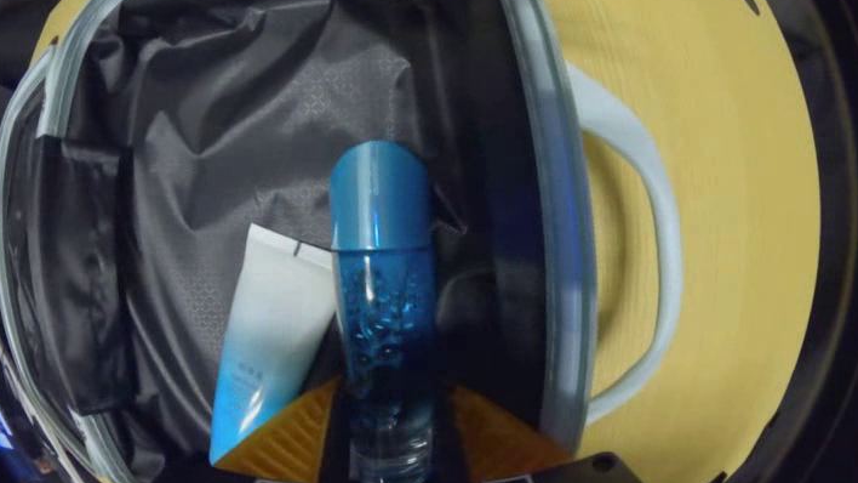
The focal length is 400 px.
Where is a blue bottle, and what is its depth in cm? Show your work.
Position in the image: (385, 415)
Opposite edges: (340, 322), (433, 315)
Span in the image = √((433 - 340)² + (322 - 315)²) = 93 px
Actual span ≈ 3.1 cm
Distance from the camera = focal length × actual span / span in the image = 400 × 3.1 / 93 = 13.3 cm
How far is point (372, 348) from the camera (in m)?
0.129
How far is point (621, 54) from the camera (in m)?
0.184
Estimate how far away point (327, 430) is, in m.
0.106
